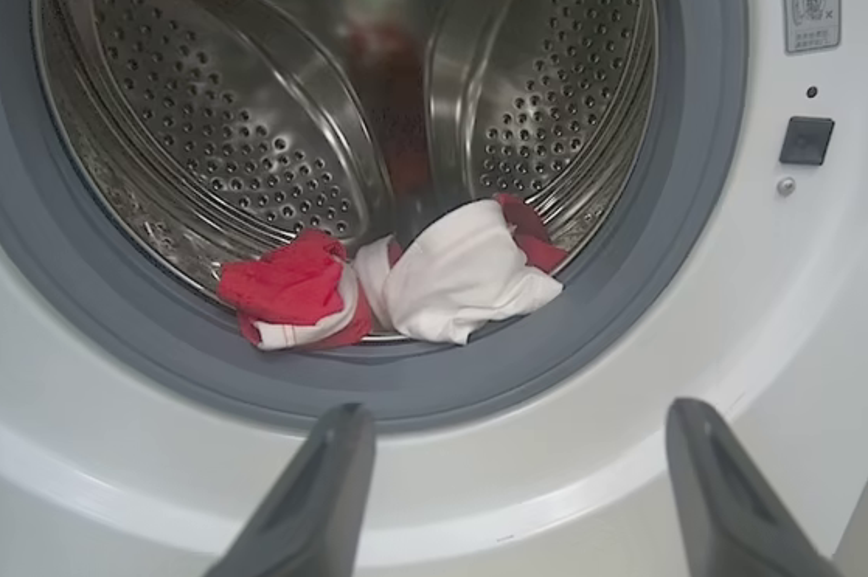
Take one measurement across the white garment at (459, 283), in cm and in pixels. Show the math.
Physical span ≈ 6.5 cm
Opposite edges: (435, 222), (477, 327)
Span in the image = √((477 - 435)² + (327 - 222)²) = 113 px
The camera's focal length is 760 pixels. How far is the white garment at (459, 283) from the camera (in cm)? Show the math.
Depth = focal length · physical span / span in the image = 760 · 6.5 / 113 = 43.7 cm
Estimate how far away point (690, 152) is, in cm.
34.8
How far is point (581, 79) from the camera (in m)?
0.65
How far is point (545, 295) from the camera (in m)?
0.43
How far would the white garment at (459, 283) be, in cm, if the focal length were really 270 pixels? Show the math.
Depth = focal length · physical span / span in the image = 270 · 6.5 / 113 = 15.5 cm
